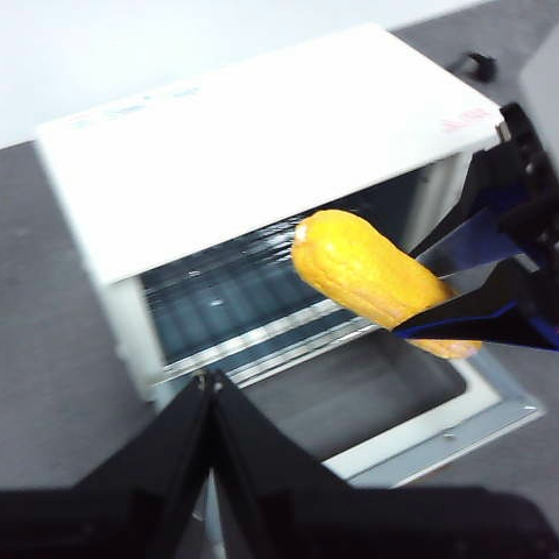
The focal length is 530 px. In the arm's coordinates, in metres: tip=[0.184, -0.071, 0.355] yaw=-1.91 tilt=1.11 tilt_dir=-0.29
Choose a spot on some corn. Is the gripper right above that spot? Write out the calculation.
Corn: pixel (370, 281)
Where the gripper would land: below the image
Gap right in the image ≈ 0.077 m
Gap up in the image ≈ 0.135 m
Image right, in the arm's axes = (cos(yaw), sin(yaw)) = (cos(-1.91), sin(-1.91)) = (-0.333, -0.943)
Image up, in the arm's axes = (-sin(yaw), cos(yaw)) = (0.943, -0.333)
Move = gap right * image right + gap up * image up = 0.077 * (-0.333, -0.943) + 0.135 * (0.943, -0.333) = (0.102, -0.118) m
New position = tip + move = (0.184, -0.071) + (0.102, -0.118) = (0.286, -0.189) m
Length of the move = sqrt(0.102^2 + (-0.118)^2) = 0.156 m
Lined up (within 0.02 m)? 0.156 >= 0.02, so no
